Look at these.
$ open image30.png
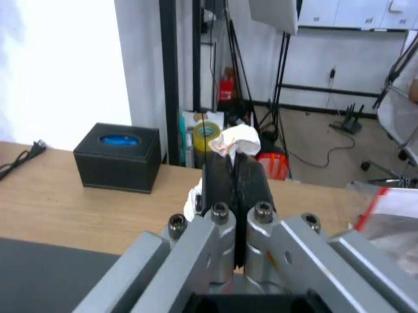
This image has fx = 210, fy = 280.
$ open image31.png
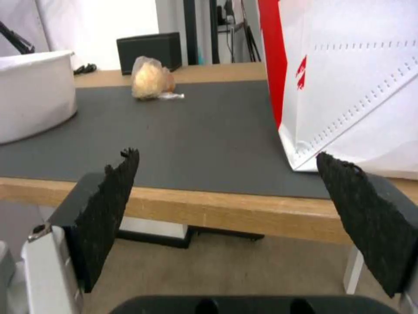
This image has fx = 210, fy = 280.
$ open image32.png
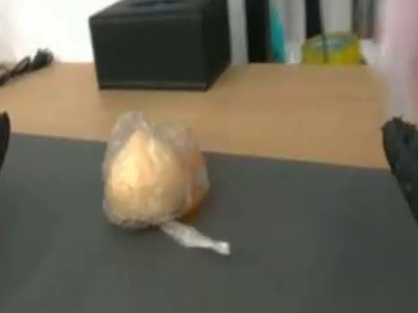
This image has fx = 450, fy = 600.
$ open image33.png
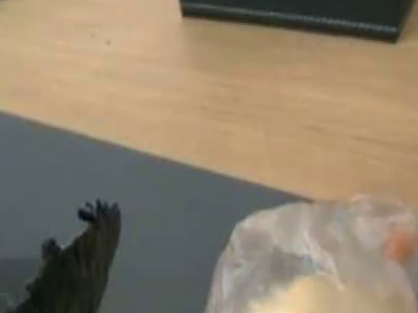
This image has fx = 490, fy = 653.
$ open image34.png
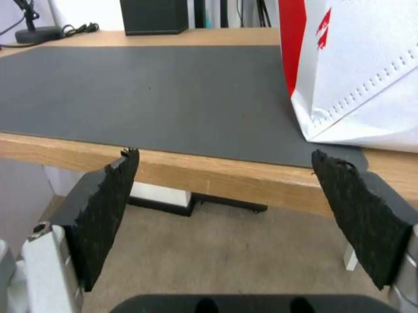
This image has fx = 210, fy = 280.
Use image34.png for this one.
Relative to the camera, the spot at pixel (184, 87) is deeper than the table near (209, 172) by 0.138 m.
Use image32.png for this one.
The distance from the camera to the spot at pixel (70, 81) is 0.811 m.
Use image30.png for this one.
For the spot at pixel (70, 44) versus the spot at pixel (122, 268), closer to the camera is the spot at pixel (122, 268).
